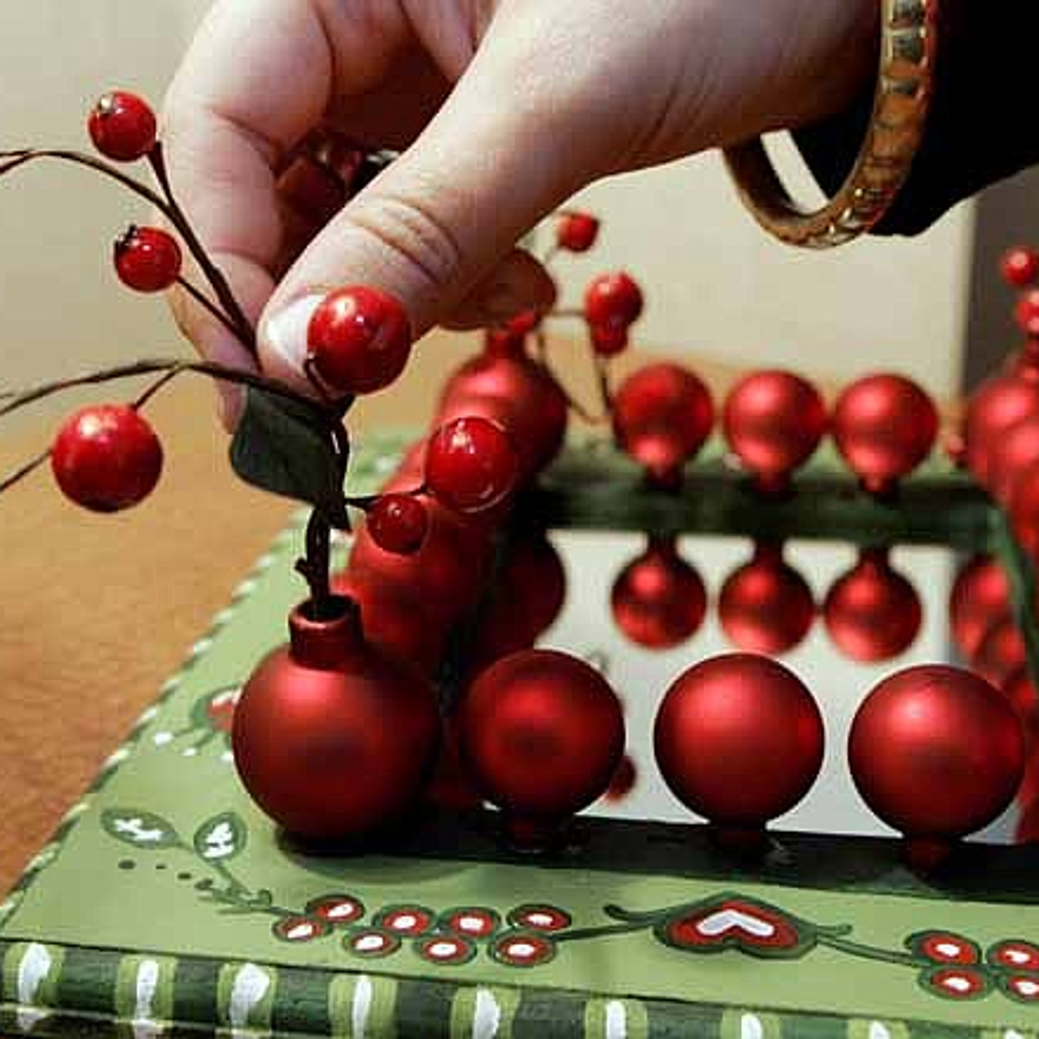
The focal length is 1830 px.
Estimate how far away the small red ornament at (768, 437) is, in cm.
53.0
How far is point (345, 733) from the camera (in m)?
0.342
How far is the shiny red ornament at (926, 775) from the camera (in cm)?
34.2
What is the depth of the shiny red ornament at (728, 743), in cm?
34.9
